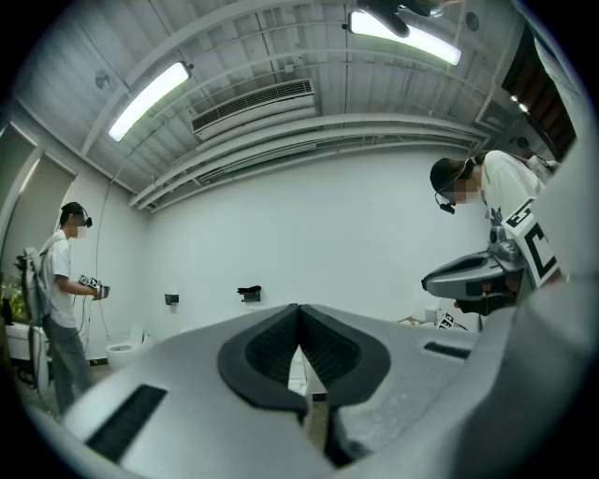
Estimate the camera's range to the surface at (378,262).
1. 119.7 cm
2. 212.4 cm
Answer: 1
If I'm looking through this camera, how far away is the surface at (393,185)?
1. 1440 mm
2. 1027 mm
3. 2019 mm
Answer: 1
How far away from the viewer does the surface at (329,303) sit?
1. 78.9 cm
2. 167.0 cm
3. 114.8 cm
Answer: 3
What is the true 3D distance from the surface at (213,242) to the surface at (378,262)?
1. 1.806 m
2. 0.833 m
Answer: 1
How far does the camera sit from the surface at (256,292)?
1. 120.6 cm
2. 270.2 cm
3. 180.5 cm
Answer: 1
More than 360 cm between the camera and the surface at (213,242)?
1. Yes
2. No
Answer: 2
